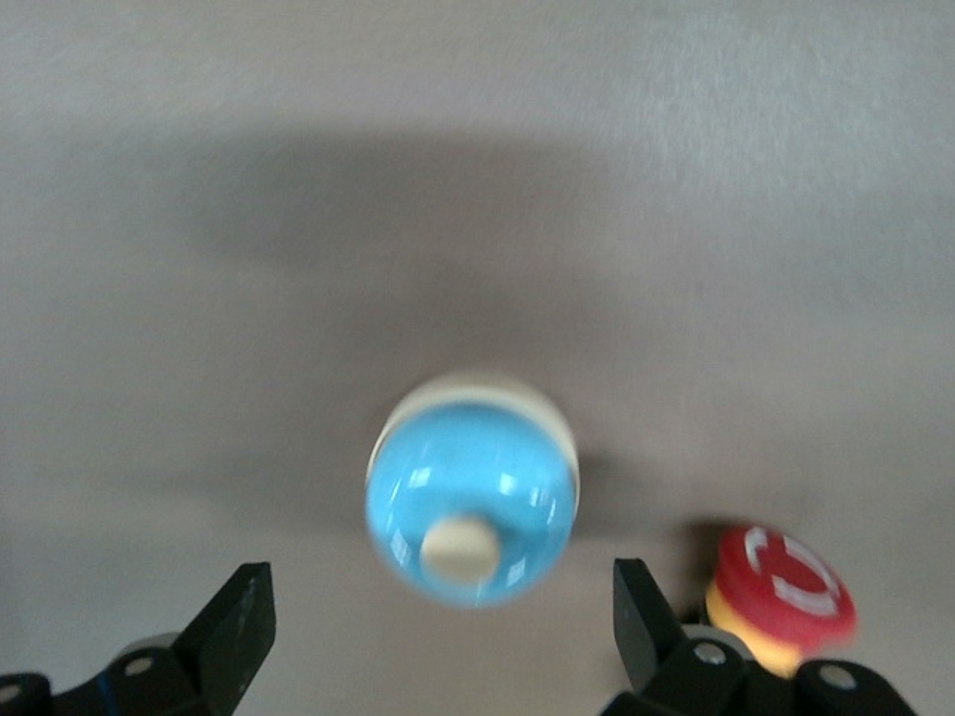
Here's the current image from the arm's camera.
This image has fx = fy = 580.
How much do the fingers need to go left or right to get in line with the red button located at column 773, row 581? Report lengths in centimeters. Return JSON. Use signs: + is right. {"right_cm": 9.2}
Fingertips: closer than 6.1 cm to the glossy blue dome-shaped bell located at column 472, row 470? Return JSON. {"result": true}
